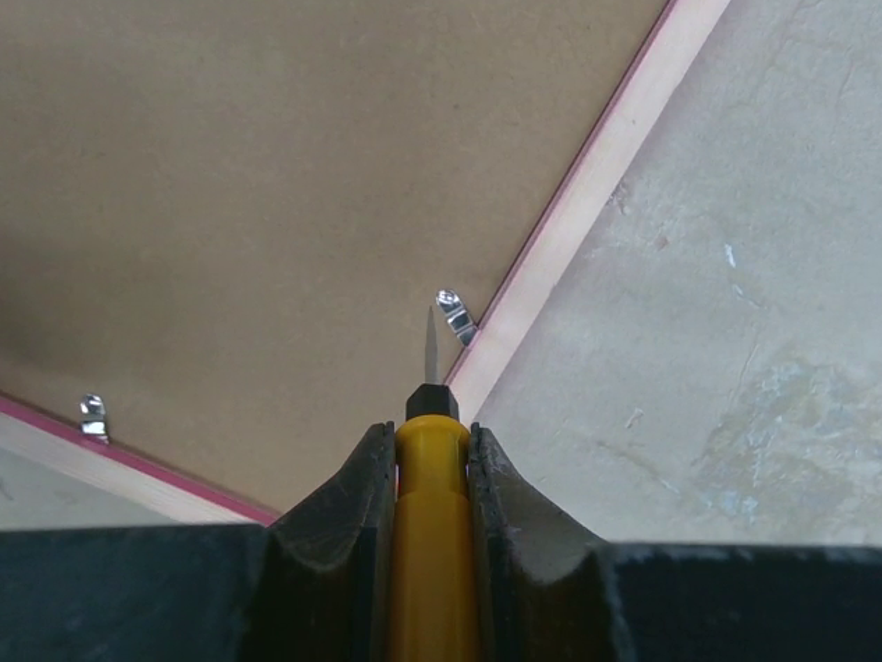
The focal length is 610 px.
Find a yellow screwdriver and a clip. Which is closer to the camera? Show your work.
Yellow screwdriver: at (432, 528), depth: about 10.4 cm
Clip: at (454, 317), depth: about 21.7 cm
Compare the depths: 10.4 < 21.7
Closer to the camera: yellow screwdriver
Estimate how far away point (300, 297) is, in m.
0.213
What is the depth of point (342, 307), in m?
0.215
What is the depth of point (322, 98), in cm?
19.4
